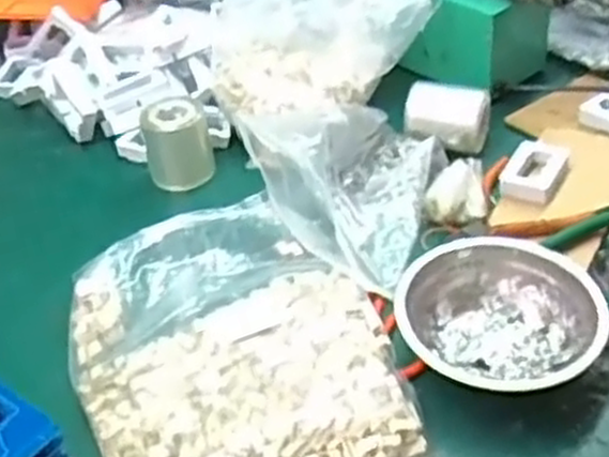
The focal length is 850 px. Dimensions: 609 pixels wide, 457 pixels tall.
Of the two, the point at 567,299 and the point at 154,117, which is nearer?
the point at 567,299

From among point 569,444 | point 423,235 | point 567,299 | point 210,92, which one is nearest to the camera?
point 569,444

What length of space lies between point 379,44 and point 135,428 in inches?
17.57

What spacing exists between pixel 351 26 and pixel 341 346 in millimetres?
380

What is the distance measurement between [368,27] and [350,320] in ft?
1.14

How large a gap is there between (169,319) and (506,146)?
1.203 feet

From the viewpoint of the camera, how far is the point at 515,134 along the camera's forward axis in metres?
0.78

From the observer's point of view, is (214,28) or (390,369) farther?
(214,28)

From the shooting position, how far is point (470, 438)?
1.709ft

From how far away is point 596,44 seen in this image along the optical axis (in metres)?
0.84

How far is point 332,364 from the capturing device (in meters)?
0.54

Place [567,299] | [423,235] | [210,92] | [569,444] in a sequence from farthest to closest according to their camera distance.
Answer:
[210,92]
[423,235]
[567,299]
[569,444]

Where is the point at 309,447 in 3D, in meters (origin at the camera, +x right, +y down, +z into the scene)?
(0.003, 0.129, 0.504)

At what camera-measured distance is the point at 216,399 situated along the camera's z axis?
0.52m

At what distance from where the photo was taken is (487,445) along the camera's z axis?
0.52 metres

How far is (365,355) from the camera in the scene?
1.788 feet

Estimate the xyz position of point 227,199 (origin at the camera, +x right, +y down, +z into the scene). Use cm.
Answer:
(-7.0, -2.6, 76.2)

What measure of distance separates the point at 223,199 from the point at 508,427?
1.121 ft

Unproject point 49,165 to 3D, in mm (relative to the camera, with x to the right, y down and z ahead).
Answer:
(-250, -62, 821)

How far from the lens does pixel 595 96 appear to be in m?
0.78

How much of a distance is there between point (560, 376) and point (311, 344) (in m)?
0.15

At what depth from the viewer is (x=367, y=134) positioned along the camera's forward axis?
73.4 cm

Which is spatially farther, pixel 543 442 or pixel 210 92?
pixel 210 92
